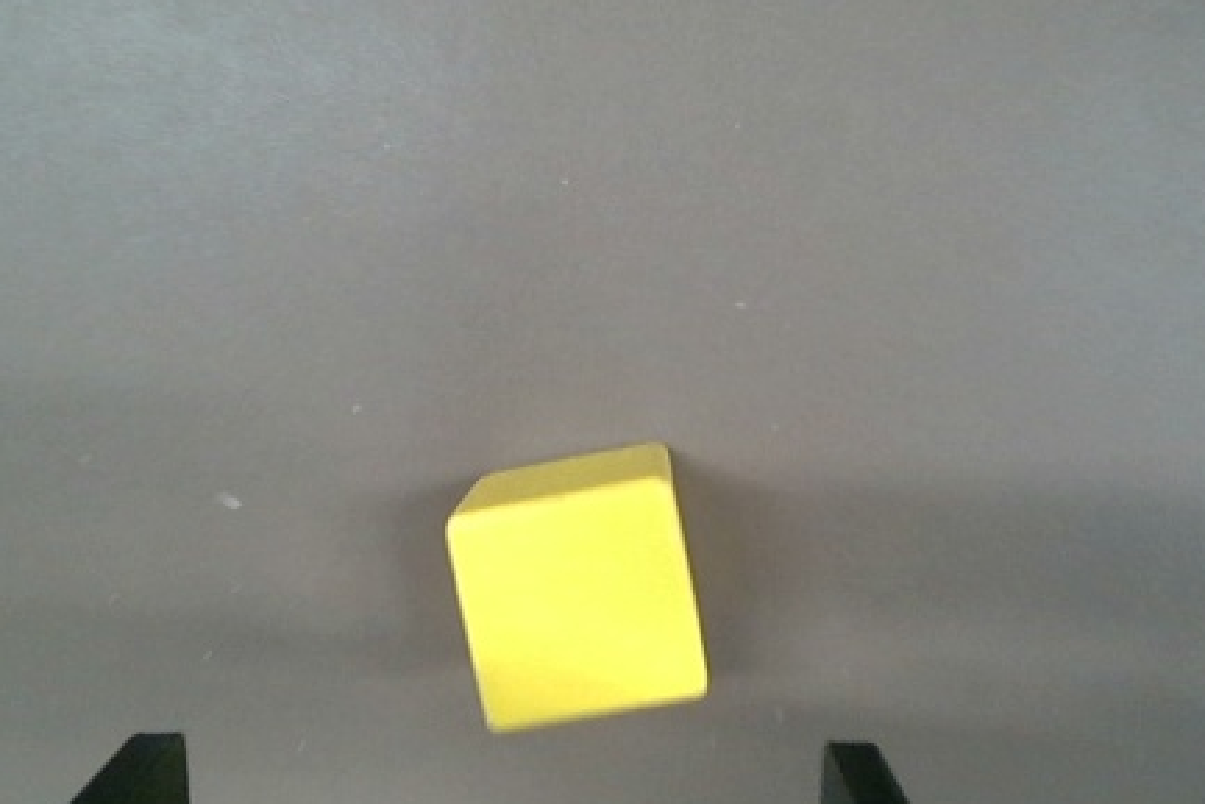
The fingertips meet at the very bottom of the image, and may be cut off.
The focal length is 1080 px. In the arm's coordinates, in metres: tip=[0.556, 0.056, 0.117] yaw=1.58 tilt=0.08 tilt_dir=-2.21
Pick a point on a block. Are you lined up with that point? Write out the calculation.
Block: at (580, 588)
Spot straight below the gripper: (553, 631)
Error right in the picture ≈ 0.006 m
Error up in the picture ≈ 0.010 m
Picture right, in the arm's axes = (cos(yaw), sin(yaw)) = (cos(1.58), sin(1.58)) = (-0.009, 1.000)
Picture up, in the arm's axes = (-sin(yaw), cos(yaw)) = (-1.000, -0.009)
Move = error right × picture right + error up × picture up = 0.006 × (-0.009, 1.000) + 0.010 × (-1.000, -0.009) = (-0.010, 0.006) m
New position = tip + move = (0.556, 0.056) + (-0.010, 0.006) = (0.546, 0.062) m
Length of the move = √((-0.010)² + 0.006²) = 0.012 m
Lined up (within 0.02 m)? 0.012 < 0.02, so yes
